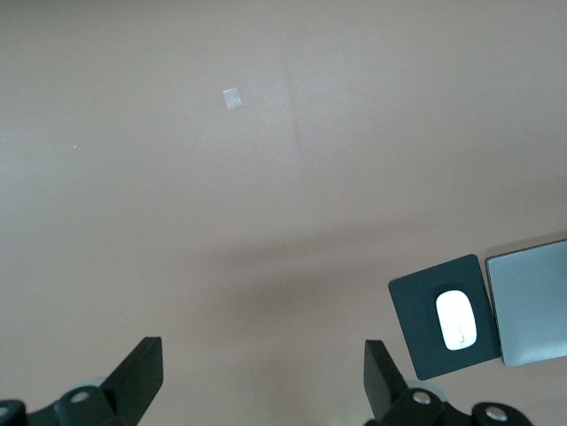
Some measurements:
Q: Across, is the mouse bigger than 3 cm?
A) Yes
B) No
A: A)
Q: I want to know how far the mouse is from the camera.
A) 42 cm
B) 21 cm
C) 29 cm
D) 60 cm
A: D)
